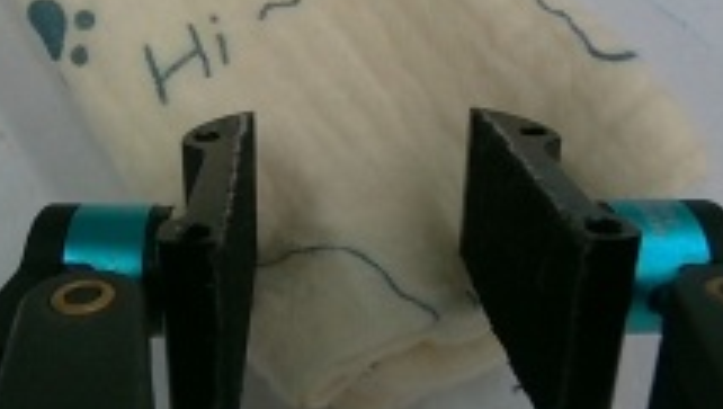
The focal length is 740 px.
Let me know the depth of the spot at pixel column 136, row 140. 4.0in
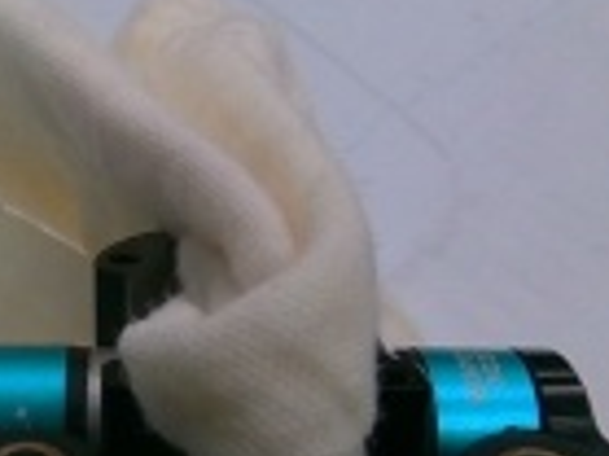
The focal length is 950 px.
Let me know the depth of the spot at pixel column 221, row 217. 3.7in
